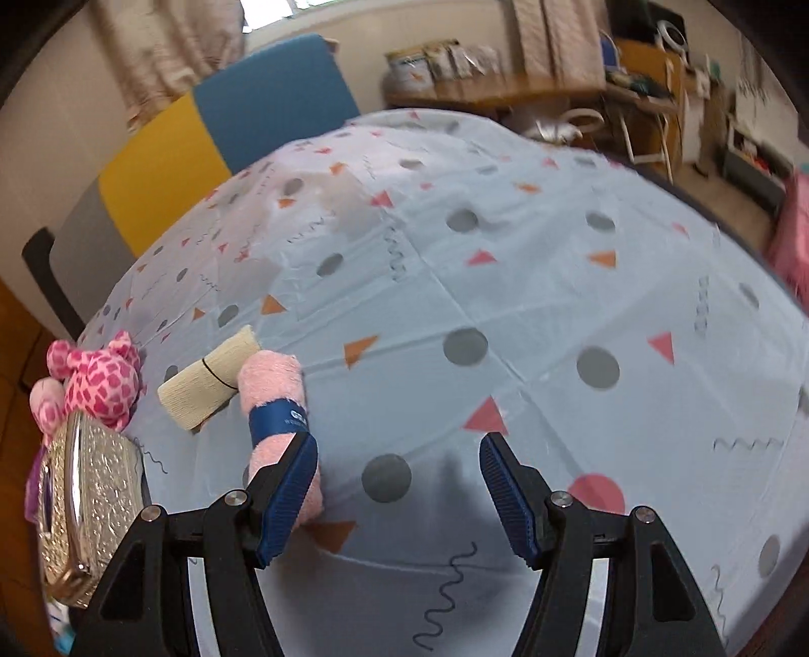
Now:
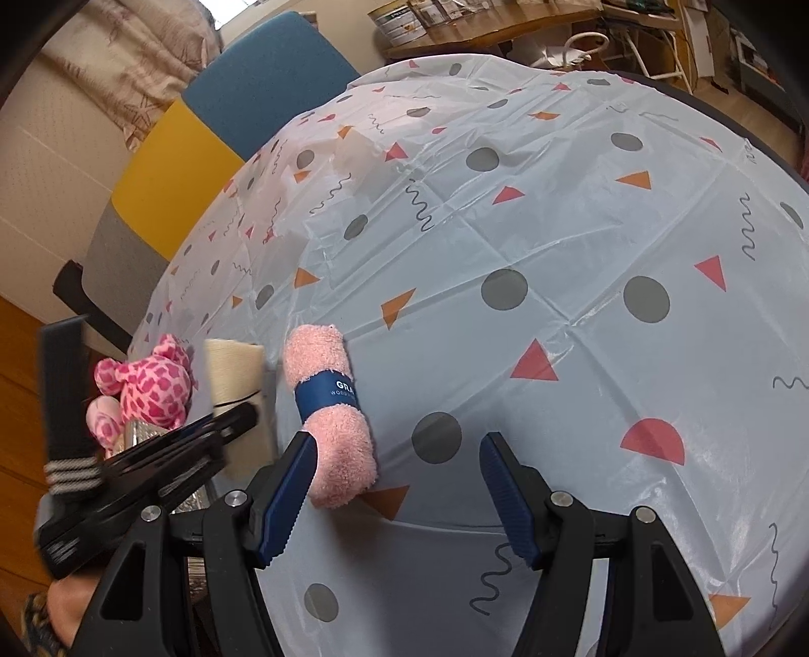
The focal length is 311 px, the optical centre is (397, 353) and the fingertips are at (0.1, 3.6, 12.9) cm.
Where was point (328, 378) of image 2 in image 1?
[283, 407]
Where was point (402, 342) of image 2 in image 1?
[361, 383]
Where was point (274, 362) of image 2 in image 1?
[229, 382]
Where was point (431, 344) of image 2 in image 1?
[389, 389]
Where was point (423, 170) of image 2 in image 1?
[405, 222]
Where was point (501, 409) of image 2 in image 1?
[452, 456]
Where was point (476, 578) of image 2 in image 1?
[419, 615]
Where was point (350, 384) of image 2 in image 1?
[303, 415]
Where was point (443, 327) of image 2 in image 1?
[402, 375]
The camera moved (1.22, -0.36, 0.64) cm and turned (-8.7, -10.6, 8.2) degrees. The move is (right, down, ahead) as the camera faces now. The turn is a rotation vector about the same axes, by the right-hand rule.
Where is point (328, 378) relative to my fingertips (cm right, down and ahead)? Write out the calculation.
Match in image 1: (283, 407)
Lens distortion: too large to triangulate
Estimated depth ≈ 19.1 cm
Right of the camera ≈ -4.4 cm
Down from the camera ≈ 1.6 cm
From the fingertips = (right, down, depth) - fingertips = (-4.4, 1.6, 19.1) - (0.1, 3.6, 12.9) = (-4.5, -2.0, 6.2) cm
Would closing now pinch that exact spot? no
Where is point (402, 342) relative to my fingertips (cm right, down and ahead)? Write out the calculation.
Match in image 1: (361, 383)
Lens distortion: small
Without the rotation = (361, 383) rotated by (8.7, 10.6, -8.2) degrees = (420, 336)
Disparity in x = 420 - 402 = 18 px
Pixels from centre = 420 - 397 = 23 px
Depth = (focal length · move right - pixels from centre · move ahead) / disparity = (311 · 1.22 - 23 · 0.64) / 18 = (379.42 - 14.72) / 18 = 364.7 / 18 = 20.3 cm
Right of the camera = (x - centre x) · depth / focal length = (402 - 397) · 20.3 / 311 = 0.3 cm
Down from the camera = (y - centre y) · depth / focal length = (342 - 353) · 20.3 / 311 = -0.7 cm
From the fingertips = (right, down, depth) - fingertips = (0.3, -0.7, 20.3) - (0.1, 3.6, 12.9) = (0.2, -4.3, 7.4) cm
Would closing now pinch that exact spot? no
